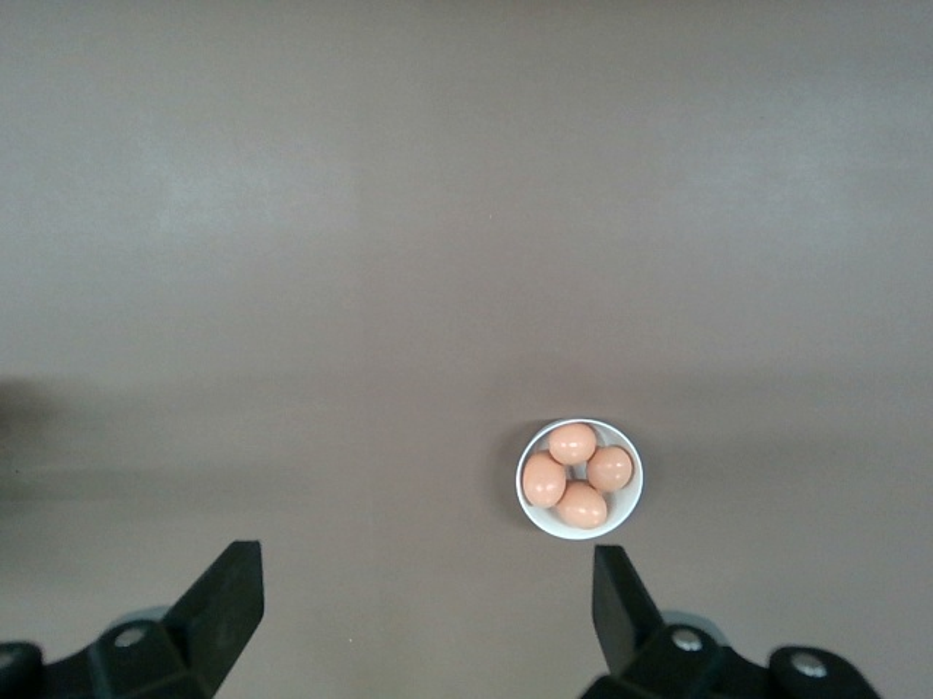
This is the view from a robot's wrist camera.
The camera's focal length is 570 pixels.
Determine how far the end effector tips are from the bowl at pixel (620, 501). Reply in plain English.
Estimated at 409 mm.
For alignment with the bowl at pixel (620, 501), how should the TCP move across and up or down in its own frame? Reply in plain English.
The sideways and vertical offset from the gripper's axis to the bowl at pixel (620, 501) is 157 mm right and 125 mm down.
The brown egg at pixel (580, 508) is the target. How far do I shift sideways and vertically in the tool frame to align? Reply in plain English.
The gripper should go 116 mm right and 125 mm down.
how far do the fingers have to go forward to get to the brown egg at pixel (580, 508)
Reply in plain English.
Around 340 mm forward.
